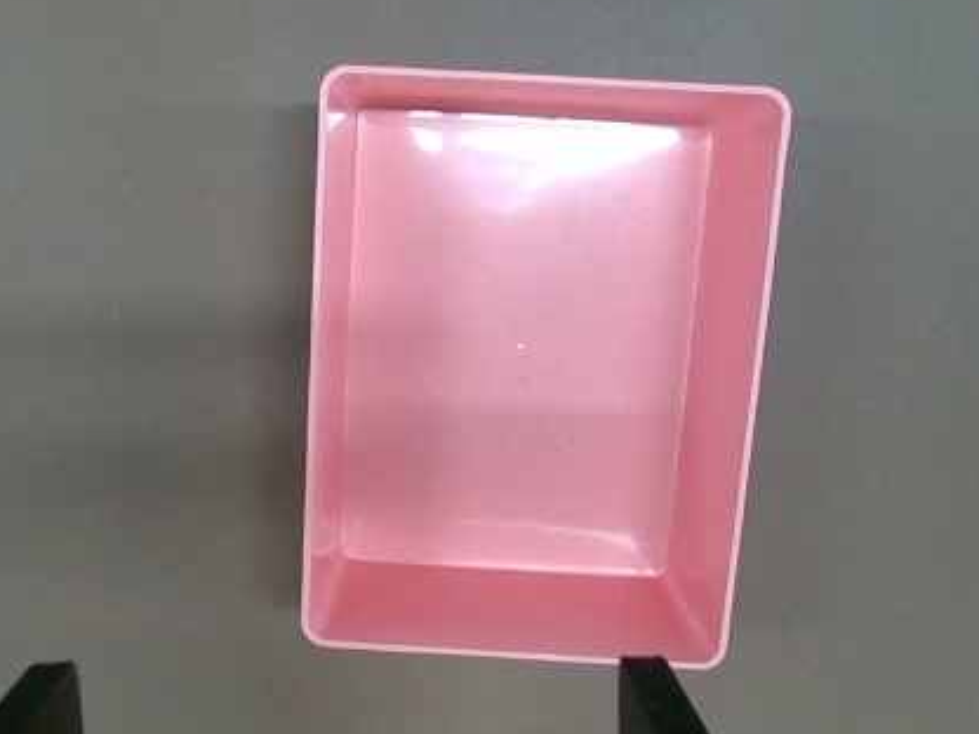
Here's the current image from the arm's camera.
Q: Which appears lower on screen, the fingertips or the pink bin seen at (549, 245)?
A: the fingertips
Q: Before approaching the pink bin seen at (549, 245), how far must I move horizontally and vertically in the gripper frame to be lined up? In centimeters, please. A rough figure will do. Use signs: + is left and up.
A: -10, 7
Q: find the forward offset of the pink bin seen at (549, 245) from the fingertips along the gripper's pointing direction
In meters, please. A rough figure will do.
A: 0.42
